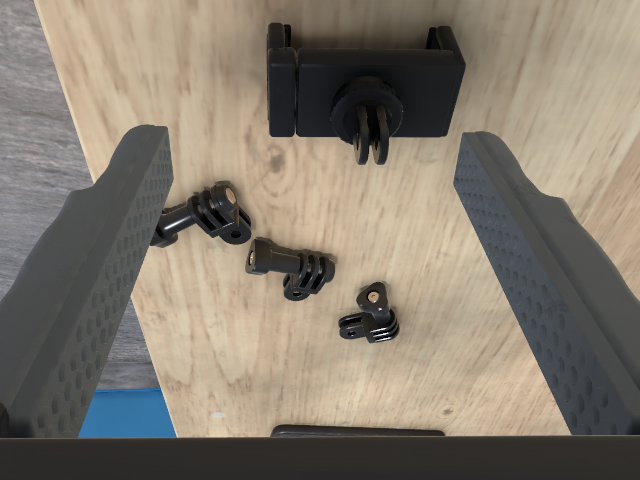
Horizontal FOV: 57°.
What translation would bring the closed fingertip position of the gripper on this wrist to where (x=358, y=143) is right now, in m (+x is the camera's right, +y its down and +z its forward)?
(0.014, -0.008, 0.030)

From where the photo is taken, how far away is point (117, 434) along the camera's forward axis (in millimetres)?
1942

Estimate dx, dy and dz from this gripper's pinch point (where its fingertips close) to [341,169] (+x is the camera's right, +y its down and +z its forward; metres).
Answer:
(0.011, -0.008, 0.102)

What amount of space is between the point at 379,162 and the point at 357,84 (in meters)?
0.03

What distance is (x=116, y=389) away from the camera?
2.03 metres

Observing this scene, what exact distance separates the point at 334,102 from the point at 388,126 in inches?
0.80

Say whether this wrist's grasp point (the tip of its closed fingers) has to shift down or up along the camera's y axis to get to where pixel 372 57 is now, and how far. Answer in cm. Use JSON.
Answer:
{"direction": "up", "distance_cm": 3.8}

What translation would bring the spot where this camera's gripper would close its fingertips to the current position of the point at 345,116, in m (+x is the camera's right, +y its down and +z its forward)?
(0.010, -0.018, 0.032)

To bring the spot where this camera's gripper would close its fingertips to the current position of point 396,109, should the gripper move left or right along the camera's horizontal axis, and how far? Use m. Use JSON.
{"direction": "right", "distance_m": 0.027}

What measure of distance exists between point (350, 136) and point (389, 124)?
0.046ft

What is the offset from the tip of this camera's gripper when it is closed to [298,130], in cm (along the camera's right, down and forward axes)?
(-0.7, -1.6, 4.9)

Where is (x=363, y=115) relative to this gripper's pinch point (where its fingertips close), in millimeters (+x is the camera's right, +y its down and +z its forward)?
(15, -17, 25)

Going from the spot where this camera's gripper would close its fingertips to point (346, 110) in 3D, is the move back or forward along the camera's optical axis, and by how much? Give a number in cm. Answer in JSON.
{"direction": "forward", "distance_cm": 3.1}

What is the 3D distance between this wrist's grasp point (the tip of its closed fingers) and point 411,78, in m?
0.06

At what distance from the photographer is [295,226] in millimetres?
296

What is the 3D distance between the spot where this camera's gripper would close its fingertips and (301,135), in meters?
0.05

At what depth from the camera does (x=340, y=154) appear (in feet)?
0.86

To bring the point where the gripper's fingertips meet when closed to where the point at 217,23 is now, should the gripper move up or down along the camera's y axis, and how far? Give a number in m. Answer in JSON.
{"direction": "up", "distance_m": 0.054}

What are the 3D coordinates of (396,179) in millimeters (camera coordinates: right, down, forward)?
(36, -28, 275)

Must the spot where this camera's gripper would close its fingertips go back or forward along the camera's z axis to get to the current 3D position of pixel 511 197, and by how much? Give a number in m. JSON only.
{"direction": "back", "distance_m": 0.034}
